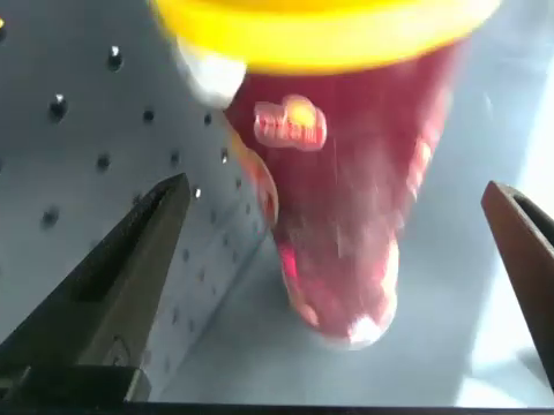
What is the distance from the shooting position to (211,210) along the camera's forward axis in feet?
0.642

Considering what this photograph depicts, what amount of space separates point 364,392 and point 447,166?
0.184 meters

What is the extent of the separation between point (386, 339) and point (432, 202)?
0.366 feet

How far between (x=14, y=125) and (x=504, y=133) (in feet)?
1.097

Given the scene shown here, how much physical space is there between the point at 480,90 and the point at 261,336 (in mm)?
296

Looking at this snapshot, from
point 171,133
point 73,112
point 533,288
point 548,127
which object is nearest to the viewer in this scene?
point 533,288

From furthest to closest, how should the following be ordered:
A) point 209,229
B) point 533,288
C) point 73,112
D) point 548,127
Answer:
point 548,127
point 209,229
point 73,112
point 533,288

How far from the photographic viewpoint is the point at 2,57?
97mm

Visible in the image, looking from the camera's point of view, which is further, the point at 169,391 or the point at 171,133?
the point at 169,391

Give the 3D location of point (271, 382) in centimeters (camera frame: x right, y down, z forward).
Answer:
(-0.3, 10.0, 21.4)

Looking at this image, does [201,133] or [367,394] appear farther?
[367,394]

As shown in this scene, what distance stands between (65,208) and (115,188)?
19mm

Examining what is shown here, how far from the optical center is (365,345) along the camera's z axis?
0.723 feet

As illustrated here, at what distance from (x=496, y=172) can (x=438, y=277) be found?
4.28 inches

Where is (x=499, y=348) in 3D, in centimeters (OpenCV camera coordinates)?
(13.1, 8.4, 21.1)

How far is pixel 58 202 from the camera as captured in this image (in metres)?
0.123

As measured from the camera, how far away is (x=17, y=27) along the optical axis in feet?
0.319

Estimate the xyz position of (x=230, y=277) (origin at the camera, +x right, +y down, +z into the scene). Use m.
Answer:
(-0.029, 0.044, 0.239)

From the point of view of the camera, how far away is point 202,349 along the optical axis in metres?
0.228

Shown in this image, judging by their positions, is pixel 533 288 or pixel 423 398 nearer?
pixel 533 288

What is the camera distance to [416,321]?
0.740 feet

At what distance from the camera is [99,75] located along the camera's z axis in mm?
119

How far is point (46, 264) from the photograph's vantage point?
0.128 meters
